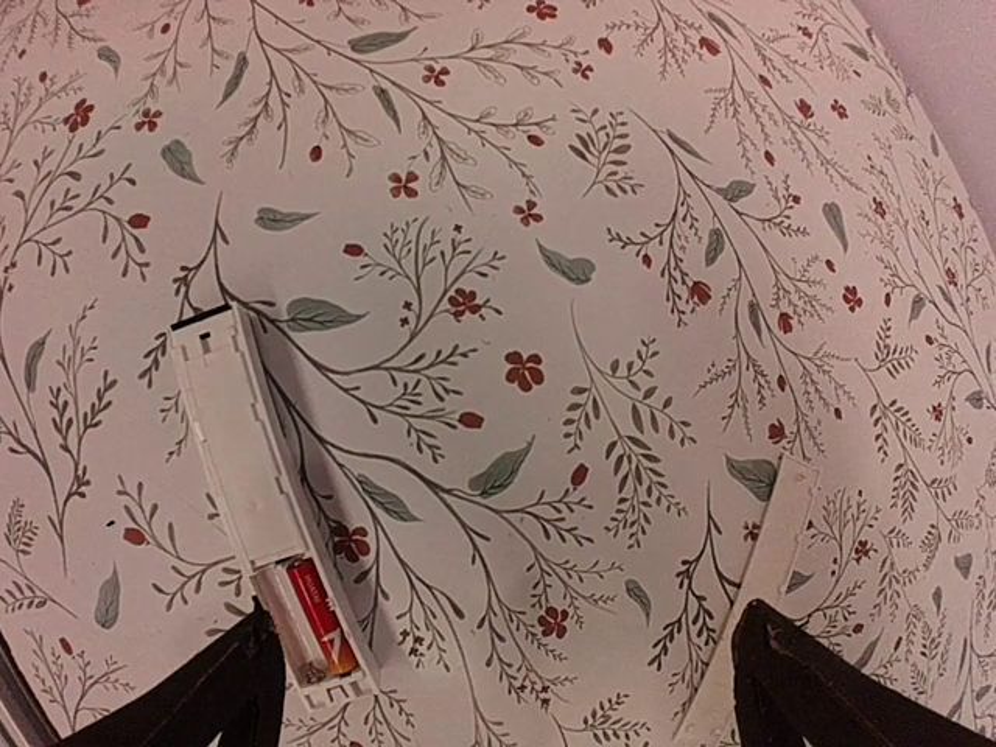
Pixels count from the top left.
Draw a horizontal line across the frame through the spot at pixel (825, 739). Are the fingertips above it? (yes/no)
Yes.

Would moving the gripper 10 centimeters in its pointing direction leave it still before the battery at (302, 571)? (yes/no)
No.

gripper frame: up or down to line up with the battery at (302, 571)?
Down.

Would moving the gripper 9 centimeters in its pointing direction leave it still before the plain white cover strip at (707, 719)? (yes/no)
No.

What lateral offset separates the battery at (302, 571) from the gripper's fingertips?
6.8 centimeters to the left.

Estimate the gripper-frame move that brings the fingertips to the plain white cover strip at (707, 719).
9.9 centimeters to the right, then 15.4 centimeters down, then 5.1 centimeters forward.

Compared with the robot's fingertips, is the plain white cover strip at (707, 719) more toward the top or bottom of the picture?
Bottom.

